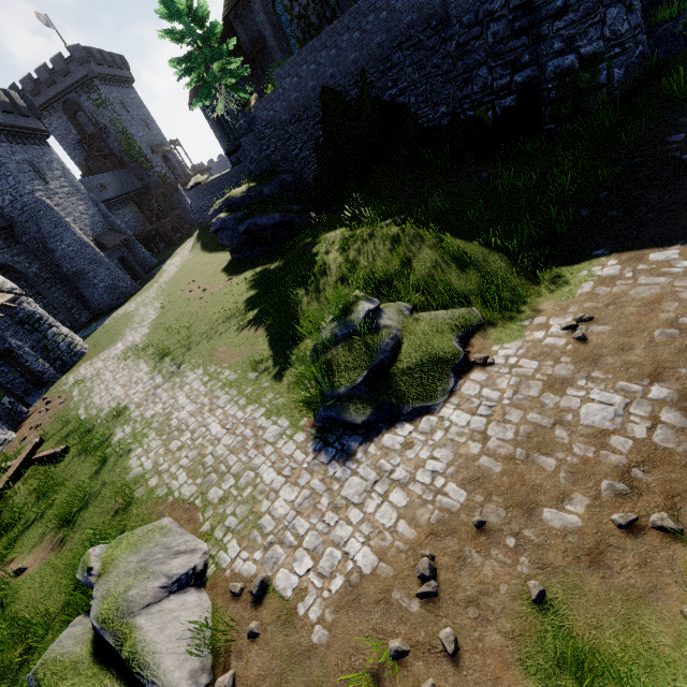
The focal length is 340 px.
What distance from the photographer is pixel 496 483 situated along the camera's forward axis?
5.02 meters

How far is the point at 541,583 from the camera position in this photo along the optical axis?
3.95 metres

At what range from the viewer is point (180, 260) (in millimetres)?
34281

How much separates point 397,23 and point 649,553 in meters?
17.1

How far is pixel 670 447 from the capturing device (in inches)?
172

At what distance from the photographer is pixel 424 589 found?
4.29 metres

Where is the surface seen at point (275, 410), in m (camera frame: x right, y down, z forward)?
(-1.70, 1.68, 8.59)

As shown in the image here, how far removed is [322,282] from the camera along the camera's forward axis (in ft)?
41.1

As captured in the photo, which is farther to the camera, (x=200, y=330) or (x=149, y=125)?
(x=149, y=125)

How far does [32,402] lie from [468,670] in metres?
22.2

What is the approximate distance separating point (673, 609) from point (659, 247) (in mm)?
6290

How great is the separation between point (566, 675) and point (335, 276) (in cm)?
1097

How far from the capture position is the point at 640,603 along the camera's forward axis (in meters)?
3.50

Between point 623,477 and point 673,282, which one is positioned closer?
point 623,477

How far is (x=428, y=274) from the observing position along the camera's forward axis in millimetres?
9859

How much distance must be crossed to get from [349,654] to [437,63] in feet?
55.3

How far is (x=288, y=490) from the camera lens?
649cm

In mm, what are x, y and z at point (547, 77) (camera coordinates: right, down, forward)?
(6181, -8030, 10383)

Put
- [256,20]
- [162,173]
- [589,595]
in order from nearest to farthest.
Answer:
[589,595] < [256,20] < [162,173]

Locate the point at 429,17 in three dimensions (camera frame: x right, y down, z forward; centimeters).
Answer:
(307, -1157, 1220)

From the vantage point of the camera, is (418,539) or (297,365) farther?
(297,365)

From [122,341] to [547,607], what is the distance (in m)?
21.8

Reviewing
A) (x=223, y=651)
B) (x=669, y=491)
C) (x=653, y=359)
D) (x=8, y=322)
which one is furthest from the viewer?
(x=8, y=322)
